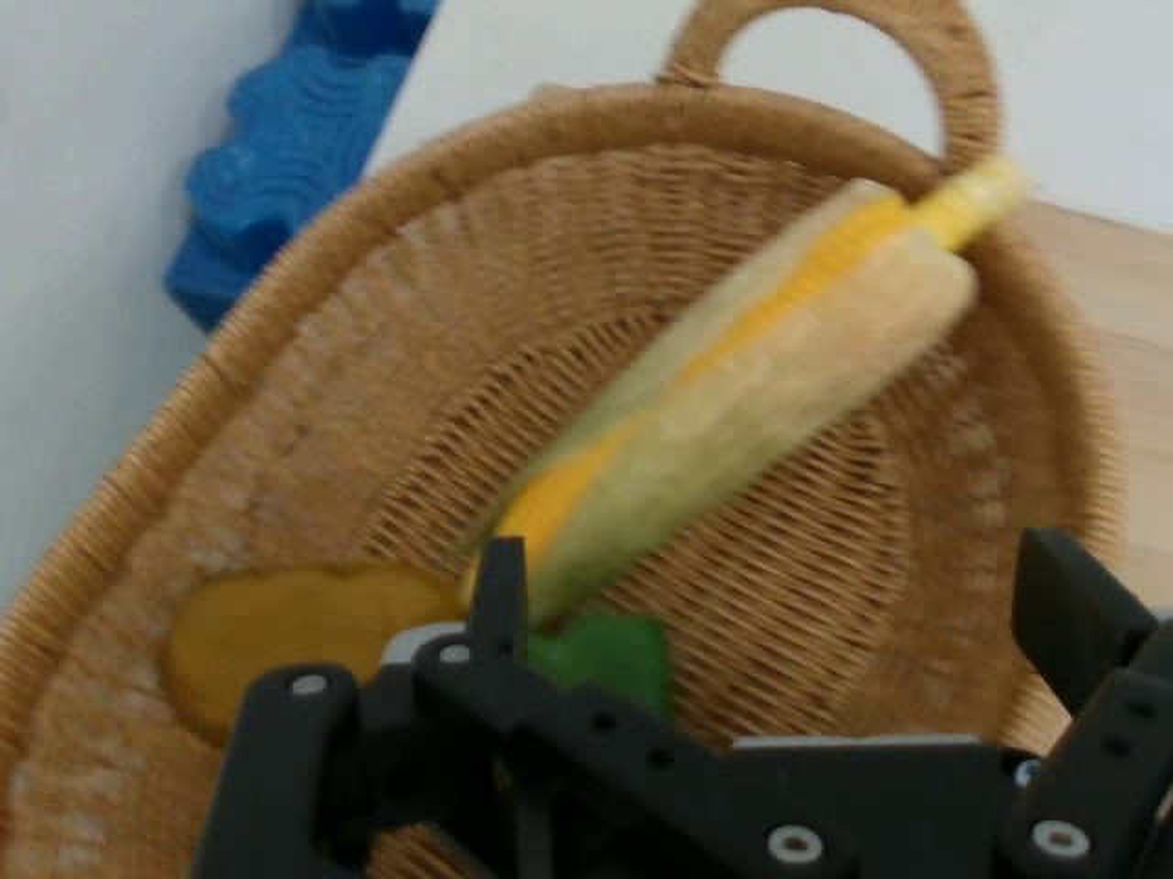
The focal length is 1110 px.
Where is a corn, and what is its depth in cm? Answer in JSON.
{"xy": [768, 385], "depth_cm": 31.3}
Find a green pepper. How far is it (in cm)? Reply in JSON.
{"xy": [603, 654], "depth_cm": 29.4}
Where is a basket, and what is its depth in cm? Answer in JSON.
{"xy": [457, 167], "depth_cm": 36.9}
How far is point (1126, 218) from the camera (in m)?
0.401
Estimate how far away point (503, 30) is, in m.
0.513
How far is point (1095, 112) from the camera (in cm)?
42.4
